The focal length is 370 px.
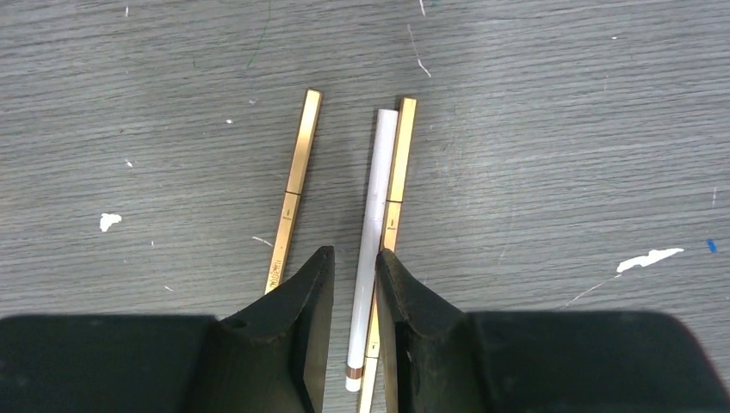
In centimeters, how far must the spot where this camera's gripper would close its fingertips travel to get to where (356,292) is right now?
2.3

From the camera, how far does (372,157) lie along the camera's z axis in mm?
149

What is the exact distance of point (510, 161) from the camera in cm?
15.0

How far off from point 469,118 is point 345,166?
0.172 ft

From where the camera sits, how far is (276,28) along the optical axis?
136mm

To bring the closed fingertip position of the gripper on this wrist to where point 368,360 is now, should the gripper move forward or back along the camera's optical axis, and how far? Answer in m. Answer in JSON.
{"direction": "forward", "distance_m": 0.023}

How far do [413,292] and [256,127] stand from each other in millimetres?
91

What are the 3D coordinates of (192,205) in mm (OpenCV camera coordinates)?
(-69, -2, 153)

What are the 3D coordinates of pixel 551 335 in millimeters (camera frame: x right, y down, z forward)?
(17, 11, 33)

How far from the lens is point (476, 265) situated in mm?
163

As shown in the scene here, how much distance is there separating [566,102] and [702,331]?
0.131 meters

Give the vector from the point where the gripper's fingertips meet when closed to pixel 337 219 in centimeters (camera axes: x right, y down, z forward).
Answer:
(-0.7, -1.4, 0.7)

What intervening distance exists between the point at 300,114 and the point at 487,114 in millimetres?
72

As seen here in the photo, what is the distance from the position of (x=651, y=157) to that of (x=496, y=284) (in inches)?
3.21

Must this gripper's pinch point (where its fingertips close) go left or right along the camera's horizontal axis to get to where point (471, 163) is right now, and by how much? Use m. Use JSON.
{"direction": "right", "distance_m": 0.048}

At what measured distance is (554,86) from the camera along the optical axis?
143 millimetres

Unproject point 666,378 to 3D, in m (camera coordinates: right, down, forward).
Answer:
(0.026, 0.014, 0.031)

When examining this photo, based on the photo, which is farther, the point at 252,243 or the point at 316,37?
the point at 252,243

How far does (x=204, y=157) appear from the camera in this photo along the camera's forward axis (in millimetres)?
148

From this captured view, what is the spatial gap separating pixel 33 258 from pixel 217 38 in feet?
0.407

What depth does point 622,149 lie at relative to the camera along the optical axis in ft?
0.491

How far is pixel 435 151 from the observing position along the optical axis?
0.489 ft

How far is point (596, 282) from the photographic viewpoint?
0.544 feet
